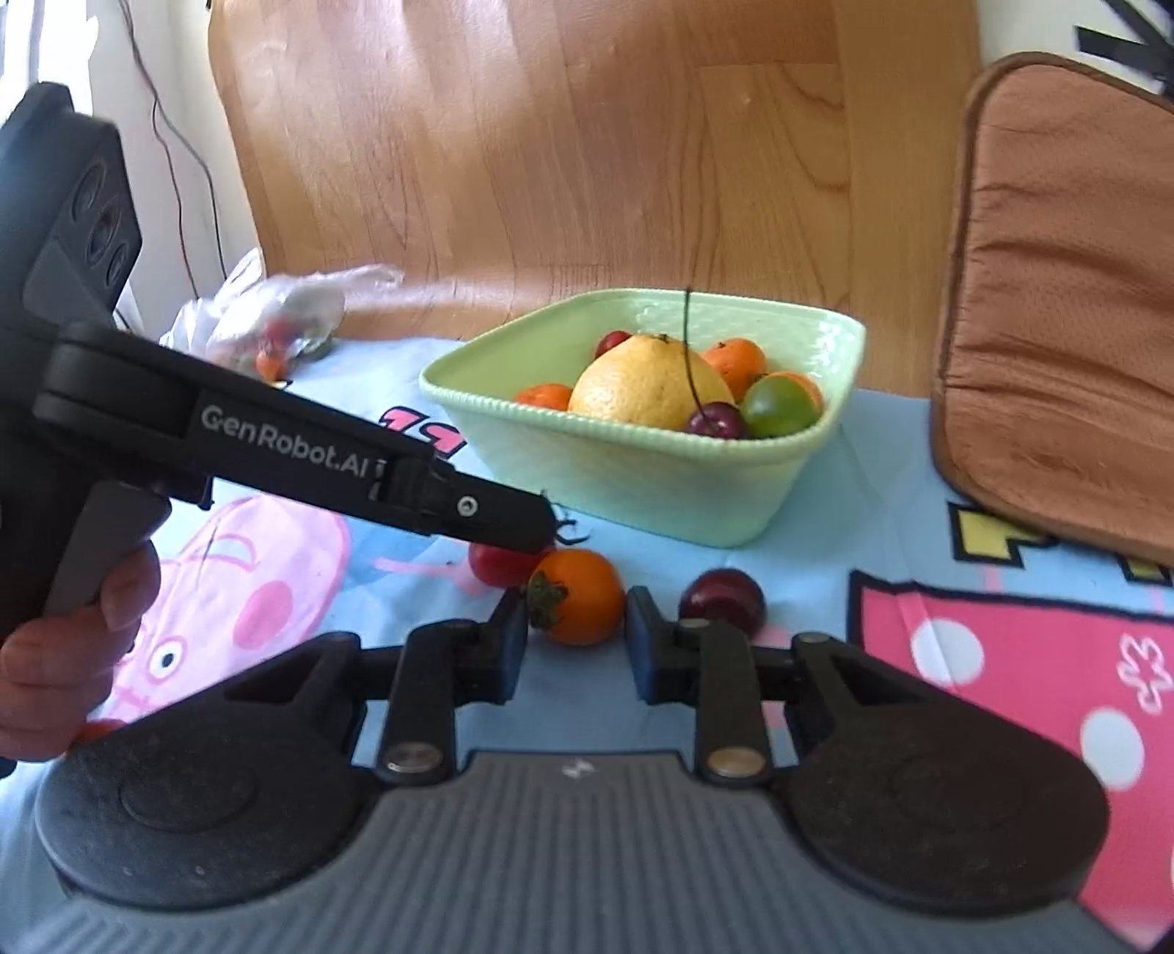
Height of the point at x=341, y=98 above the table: 0.24 meters
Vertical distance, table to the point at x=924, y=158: 0.14 meters
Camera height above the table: 0.13 meters
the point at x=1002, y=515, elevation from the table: 0.00 meters
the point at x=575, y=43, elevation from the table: 0.22 meters
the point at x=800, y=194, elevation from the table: 0.10 meters
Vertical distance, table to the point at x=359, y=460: 0.09 meters
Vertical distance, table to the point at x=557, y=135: 0.15 meters
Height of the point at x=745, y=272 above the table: 0.05 meters
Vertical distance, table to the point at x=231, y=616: 0.00 meters
